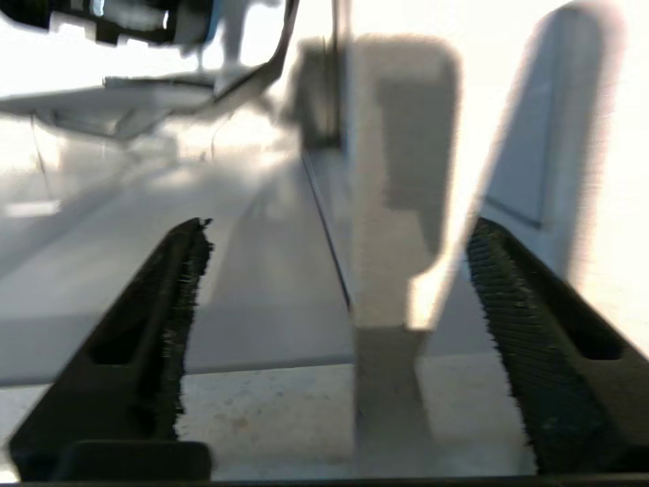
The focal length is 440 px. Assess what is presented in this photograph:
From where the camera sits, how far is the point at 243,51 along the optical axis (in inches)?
23.28

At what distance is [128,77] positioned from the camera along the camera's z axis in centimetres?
55.5

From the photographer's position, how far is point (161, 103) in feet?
1.984

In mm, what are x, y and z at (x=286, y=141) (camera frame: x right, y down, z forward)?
(-71, -185, 795)

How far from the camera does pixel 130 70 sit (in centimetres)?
55.1

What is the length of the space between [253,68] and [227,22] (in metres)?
0.066

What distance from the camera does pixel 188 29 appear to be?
55.5 cm

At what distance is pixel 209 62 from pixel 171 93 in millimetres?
68

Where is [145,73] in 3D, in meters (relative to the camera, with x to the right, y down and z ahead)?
(-0.235, -0.223, 0.558)

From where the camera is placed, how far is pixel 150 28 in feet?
1.773

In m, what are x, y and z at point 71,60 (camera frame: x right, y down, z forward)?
(-0.319, -0.231, 0.531)

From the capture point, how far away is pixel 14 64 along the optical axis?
20.44 inches

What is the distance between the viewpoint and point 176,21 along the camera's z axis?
0.548 meters

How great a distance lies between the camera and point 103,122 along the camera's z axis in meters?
0.661
